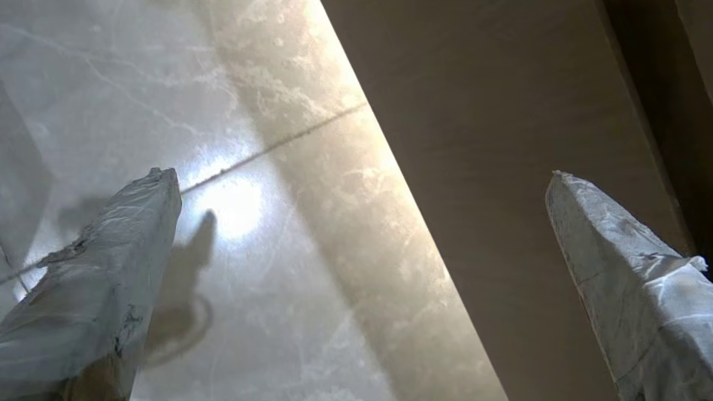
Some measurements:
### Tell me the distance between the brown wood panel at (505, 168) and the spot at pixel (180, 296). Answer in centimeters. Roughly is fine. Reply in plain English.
The distance separating the brown wood panel at (505, 168) and the spot at pixel (180, 296) is roughly 44 cm.

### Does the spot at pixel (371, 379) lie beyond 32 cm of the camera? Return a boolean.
True

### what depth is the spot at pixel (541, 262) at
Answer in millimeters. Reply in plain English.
Seen from the camera, the spot at pixel (541, 262) lies at a depth of 363 mm.

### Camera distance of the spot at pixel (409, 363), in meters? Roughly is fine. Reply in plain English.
The distance from the camera to the spot at pixel (409, 363) is 0.72 m.

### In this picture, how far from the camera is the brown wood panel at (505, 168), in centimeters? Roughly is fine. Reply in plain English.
The brown wood panel at (505, 168) has a depth from the camera of 35 cm.

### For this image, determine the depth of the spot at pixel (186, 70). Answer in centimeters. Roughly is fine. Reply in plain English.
The spot at pixel (186, 70) sits 62 cm from the camera.

